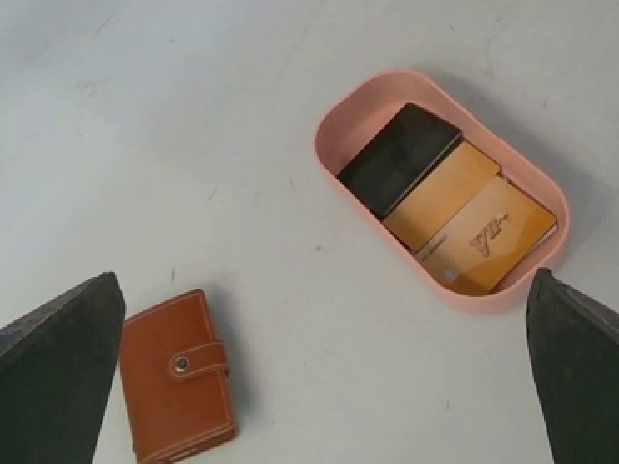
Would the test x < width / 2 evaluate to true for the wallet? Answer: Yes
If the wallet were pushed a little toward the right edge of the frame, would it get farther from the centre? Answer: No
